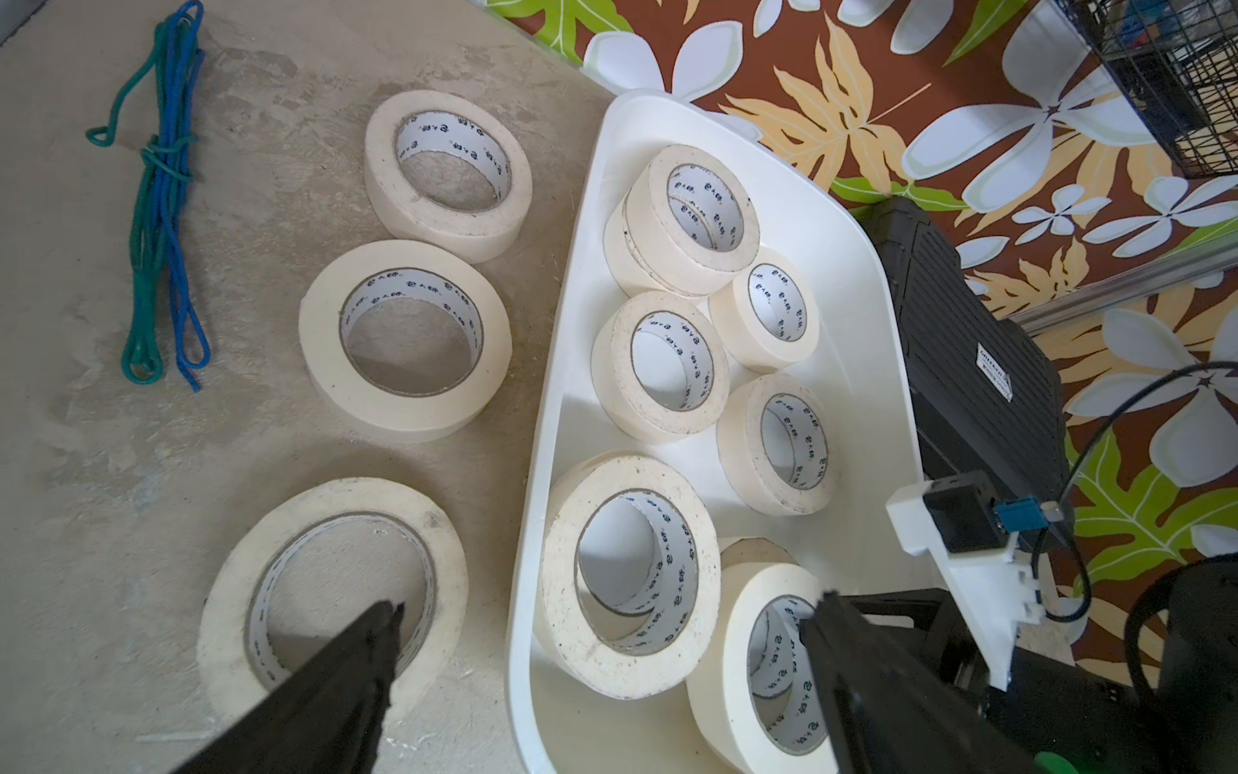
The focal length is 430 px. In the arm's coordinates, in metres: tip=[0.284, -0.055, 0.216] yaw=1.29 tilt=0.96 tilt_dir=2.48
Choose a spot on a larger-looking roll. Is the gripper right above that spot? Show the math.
Larger-looking roll: at (638, 665)
Spot straight below the gripper: (468, 595)
Offset right in the image ~ 0.083 m
Offset up in the image ~ -0.031 m
Image right, in the arm's axes = (cos(yaw), sin(yaw)) = (cos(1.29), sin(1.29)) = (0.277, 0.961)
Image up, in the arm's axes = (-sin(yaw), cos(yaw)) = (-0.961, 0.277)
Move = offset right * image right + offset up * image up = 0.083 * (0.277, 0.961) + (-0.031) * (-0.961, 0.277) = (0.053, 0.071) m
Goal = tip + move = (0.284, -0.055) + (0.053, 0.071) = (0.337, 0.016) m
Distance to move = sqrt(0.053**2 + 0.071**2) = 0.089 m
Lined up (within 0.02 m)? 0.089 >= 0.02, so no
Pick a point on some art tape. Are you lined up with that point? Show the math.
Art tape: at (806, 458)
Spot straight below the gripper: (468, 595)
Offset right in the image ~ 0.302 m
Offset up in the image ~ 0.104 m
Image right, in the arm's axes = (cos(yaw), sin(yaw)) = (cos(1.29), sin(1.29)) = (0.277, 0.961)
Image up, in the arm's axes = (-sin(yaw), cos(yaw)) = (-0.961, 0.277)
Move = offset right * image right + offset up * image up = 0.302 * (0.277, 0.961) + 0.104 * (-0.961, 0.277) = (-0.016, 0.319) m
Goal = tip + move = (0.284, -0.055) + (-0.016, 0.319) = (0.268, 0.264) m
Distance to move = sqrt((-0.016)**2 + 0.319**2) = 0.319 m
Lined up (within 0.02 m)? 0.319 >= 0.02, so no
